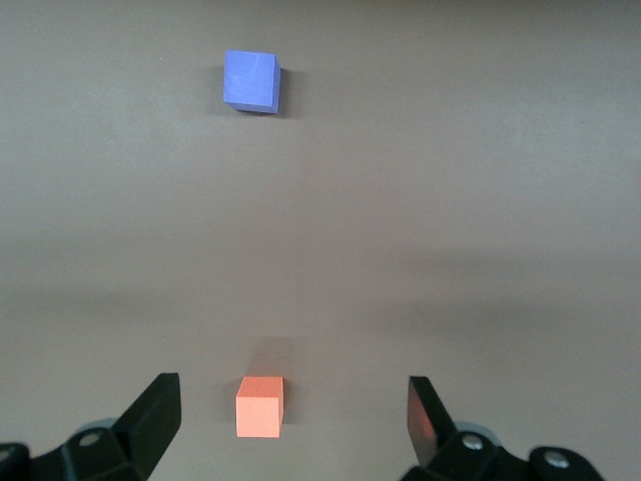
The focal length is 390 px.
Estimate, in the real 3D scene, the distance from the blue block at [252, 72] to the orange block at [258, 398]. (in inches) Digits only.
17
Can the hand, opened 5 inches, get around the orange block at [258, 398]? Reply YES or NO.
YES
